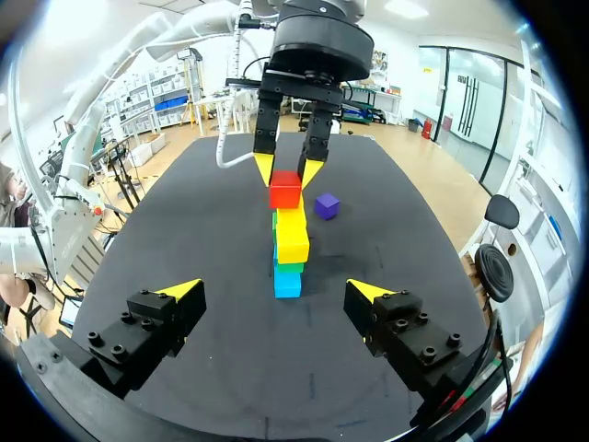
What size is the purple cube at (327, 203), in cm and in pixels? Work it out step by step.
Physical size: about 4.5 cm
Opposite edges: (327, 193), (327, 219)
Apparent size = 219 - 193 = 26 px
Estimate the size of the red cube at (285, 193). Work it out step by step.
Physical size: about 4.0 cm
Opposite edges: (285, 171), (285, 208)
Apparent size = 208 - 171 = 37 px
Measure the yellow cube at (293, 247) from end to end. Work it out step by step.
Physical size: about 3.8 cm
Opposite edges: (293, 225), (293, 262)
Apparent size = 262 - 225 = 37 px
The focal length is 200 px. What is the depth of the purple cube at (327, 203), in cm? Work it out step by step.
Distance from the camera = focal length * physical size / apparent size = 200 * 4.5 / 26 = 34.6 cm
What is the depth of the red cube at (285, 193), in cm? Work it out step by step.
Distance from the camera = focal length * physical size / apparent size = 200 * 4.0 / 37 = 21.6 cm
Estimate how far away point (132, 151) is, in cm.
224.2
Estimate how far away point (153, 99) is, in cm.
314.9
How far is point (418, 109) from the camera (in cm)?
354.2
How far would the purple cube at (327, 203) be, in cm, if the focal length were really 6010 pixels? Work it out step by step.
Distance from the camera = focal length * physical size / apparent size = 6010 * 4.5 / 26 = 1040.2 cm
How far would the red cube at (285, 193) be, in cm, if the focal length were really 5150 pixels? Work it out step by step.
Distance from the camera = focal length * physical size / apparent size = 5150 * 4.0 / 37 = 556.8 cm
